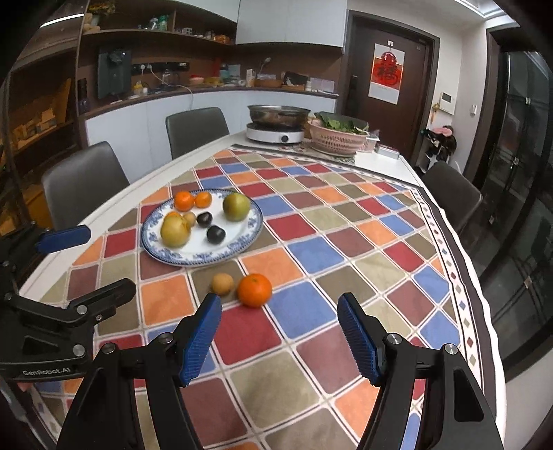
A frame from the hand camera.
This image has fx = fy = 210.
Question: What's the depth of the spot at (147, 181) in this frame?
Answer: 19.4 inches

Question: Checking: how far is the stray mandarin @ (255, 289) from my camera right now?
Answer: 9.0 inches

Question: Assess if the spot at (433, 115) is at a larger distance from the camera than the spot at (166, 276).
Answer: Yep

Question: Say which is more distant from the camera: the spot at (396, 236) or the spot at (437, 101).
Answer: The spot at (437, 101)

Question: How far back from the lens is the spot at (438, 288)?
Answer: 11.1 inches

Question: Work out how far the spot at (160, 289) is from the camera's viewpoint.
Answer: 9.7 inches

